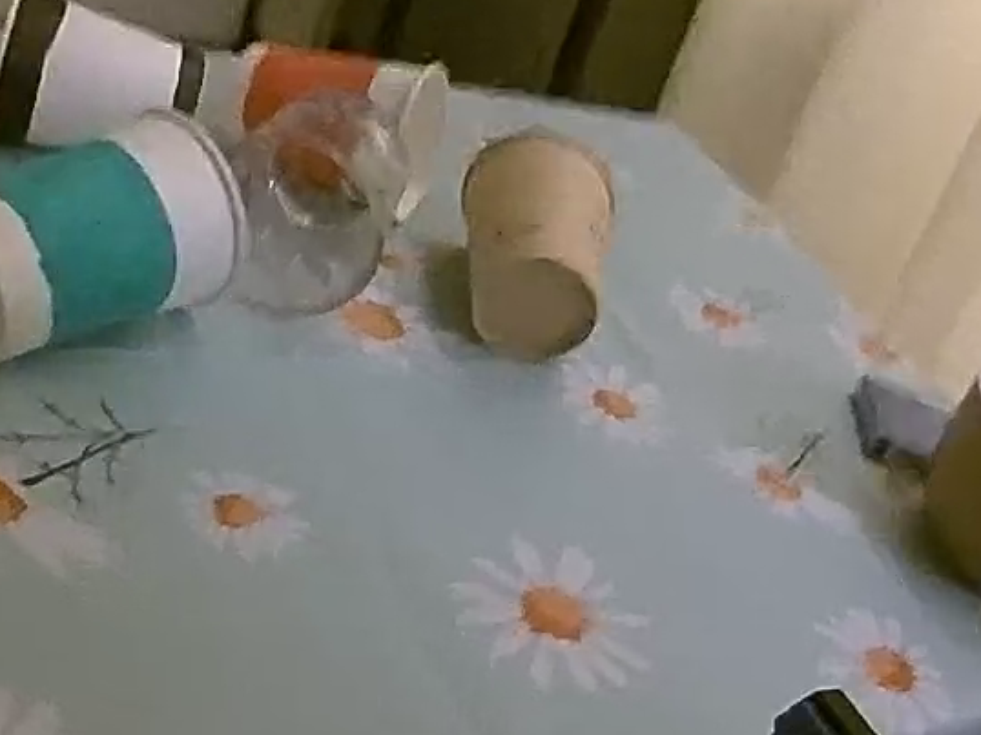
> Sweeping across the image from its left edge, which of the beige paper cup seen at (536, 197) or the teal-banded cup seen at (81, 239) would the gripper draw level with first? Answer in JSON.
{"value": "the teal-banded cup"}
> To keep a tool well away from the beige paper cup seen at (536, 197), on which side of the teal-banded cup seen at (81, 239) should it wait, right or left in the image? Answer in JSON.
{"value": "left"}
